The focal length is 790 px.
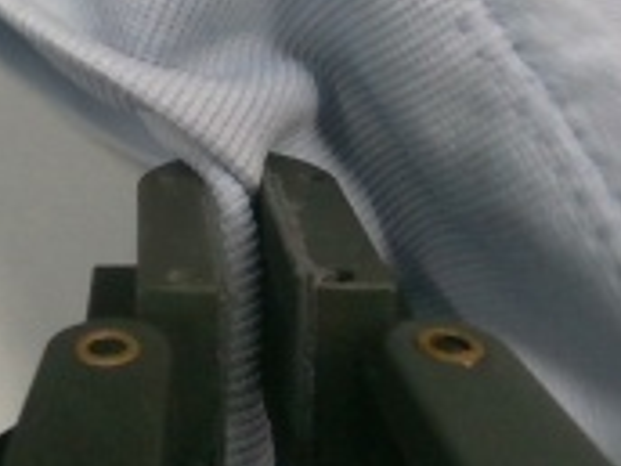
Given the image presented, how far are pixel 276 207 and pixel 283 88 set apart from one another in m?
0.035

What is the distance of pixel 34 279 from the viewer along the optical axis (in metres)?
0.163

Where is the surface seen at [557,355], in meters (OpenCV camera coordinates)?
(0.036, 0.018, 0.128)

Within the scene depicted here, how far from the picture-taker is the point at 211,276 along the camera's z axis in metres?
0.079

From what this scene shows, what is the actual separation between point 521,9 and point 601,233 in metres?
0.032

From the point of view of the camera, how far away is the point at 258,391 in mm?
95

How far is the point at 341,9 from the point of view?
0.118 m

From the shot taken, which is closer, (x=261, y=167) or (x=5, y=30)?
(x=261, y=167)

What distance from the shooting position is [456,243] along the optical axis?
133 millimetres

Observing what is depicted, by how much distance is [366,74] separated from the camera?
0.122 meters

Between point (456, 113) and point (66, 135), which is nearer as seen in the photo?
point (456, 113)

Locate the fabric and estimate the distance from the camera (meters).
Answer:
(243, 186), 0.106 meters

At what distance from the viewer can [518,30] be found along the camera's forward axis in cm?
11.2

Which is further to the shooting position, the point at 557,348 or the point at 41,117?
the point at 41,117

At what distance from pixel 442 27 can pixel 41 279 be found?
100 mm

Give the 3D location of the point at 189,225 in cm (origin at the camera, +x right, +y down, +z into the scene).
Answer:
(-1.4, -0.1, 8.9)

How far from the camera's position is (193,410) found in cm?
7.7

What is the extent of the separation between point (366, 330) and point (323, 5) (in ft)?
0.195
